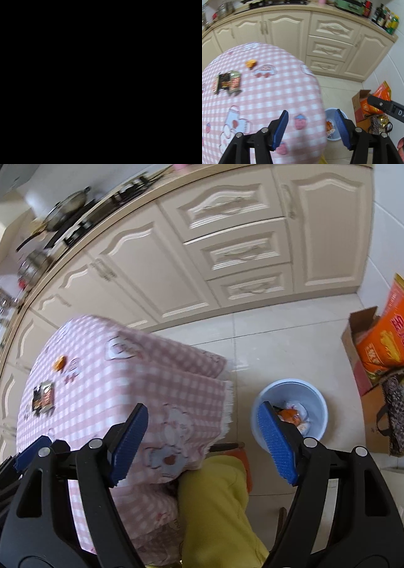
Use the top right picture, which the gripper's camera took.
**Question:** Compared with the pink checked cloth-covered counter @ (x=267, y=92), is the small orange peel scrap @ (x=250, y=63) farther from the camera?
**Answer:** Yes

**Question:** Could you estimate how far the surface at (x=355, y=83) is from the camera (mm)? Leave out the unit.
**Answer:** 1126

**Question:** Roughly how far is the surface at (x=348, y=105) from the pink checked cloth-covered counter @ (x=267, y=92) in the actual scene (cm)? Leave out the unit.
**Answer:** 97.8

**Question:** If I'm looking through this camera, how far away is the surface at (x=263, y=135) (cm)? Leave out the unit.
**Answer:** 6.6

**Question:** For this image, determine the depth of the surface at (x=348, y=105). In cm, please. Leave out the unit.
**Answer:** 94.8

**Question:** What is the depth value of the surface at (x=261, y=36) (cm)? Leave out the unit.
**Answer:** 76.7

